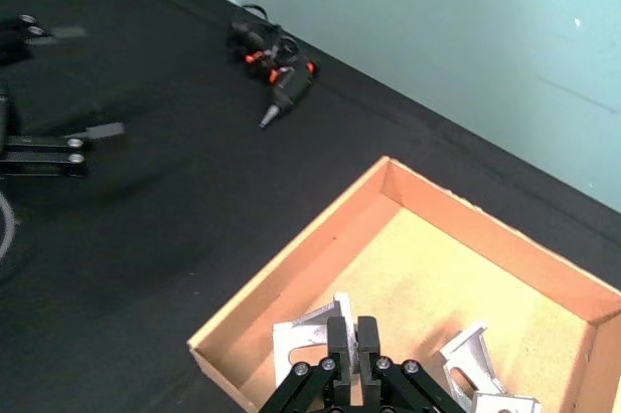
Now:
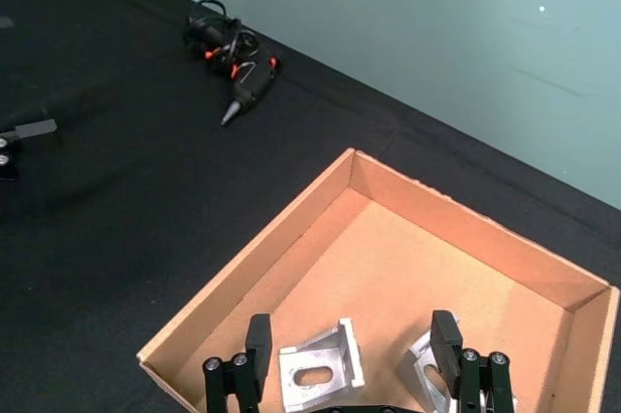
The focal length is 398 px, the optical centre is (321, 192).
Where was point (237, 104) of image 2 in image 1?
[276, 107]
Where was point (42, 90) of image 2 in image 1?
[94, 87]
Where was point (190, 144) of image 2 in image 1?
[231, 144]
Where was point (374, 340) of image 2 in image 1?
[403, 341]
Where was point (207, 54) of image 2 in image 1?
[249, 58]
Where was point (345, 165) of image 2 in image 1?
[380, 173]
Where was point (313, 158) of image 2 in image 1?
[347, 163]
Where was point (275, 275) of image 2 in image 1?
[310, 274]
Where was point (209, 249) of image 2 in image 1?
[249, 246]
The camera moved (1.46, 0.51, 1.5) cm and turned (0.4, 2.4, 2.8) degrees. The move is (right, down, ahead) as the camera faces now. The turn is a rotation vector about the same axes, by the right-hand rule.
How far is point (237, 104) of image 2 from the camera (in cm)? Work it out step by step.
Match in image 1: (276, 107)
Lens distortion: small
With the camera's turn undone = (276, 107) rotated by (-0.4, -2.4, -2.8) degrees = (255, 112)
Shift in x = 255 - 237 = 18 px
Pixels from centre = 255 - 321 = -66 px
Depth = (focal length * move right - pixels from centre * move ahead) / shift = (398 * 1.46 - (-66) * 1.5) / 18 = (581.08 - (-99)) / 18 = 680.08 / 18 = 37.8 cm
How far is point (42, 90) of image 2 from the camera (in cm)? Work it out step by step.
Match in image 1: (94, 87)
Lens distortion: small
With the camera's turn undone = (94, 87) rotated by (-0.4, -2.4, -2.8) degrees = (67, 99)
Shift in x = 67 - 42 = 25 px
Pixels from centre = 67 - 321 = -254 px
Depth = (focal length * move right - pixels from centre * move ahead) / shift = (398 * 1.46 - (-254) * 1.5) / 25 = (581.08 - (-381)) / 25 = 962.08 / 25 = 38.5 cm
